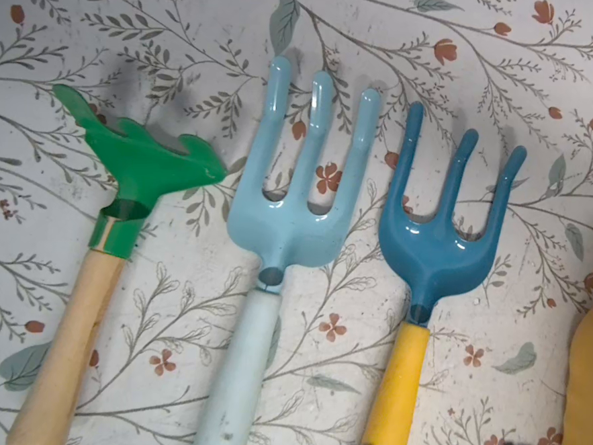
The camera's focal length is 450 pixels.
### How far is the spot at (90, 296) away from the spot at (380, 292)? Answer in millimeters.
approx 140 mm

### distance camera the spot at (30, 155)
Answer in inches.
Its depth is about 11.1 in.

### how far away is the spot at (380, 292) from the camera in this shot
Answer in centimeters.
About 25.7 cm.

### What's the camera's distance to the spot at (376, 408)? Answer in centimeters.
Approximately 23.9 cm.

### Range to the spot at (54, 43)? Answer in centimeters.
The camera is 28.8 cm from the spot at (54, 43).

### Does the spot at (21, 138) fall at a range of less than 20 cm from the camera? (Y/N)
N

